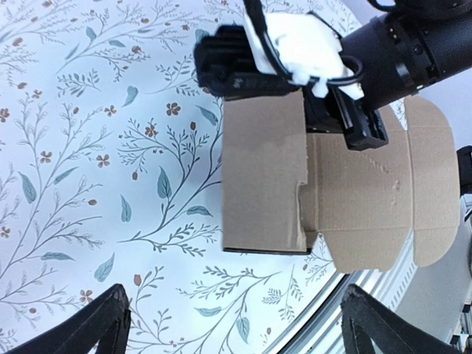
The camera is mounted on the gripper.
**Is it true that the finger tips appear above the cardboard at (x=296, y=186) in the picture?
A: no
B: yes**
A

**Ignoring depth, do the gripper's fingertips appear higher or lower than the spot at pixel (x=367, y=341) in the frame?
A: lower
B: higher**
B

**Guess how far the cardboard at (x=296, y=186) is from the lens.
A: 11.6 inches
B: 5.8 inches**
B

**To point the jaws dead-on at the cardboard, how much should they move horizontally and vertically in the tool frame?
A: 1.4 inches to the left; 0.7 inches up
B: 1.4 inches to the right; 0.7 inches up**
B

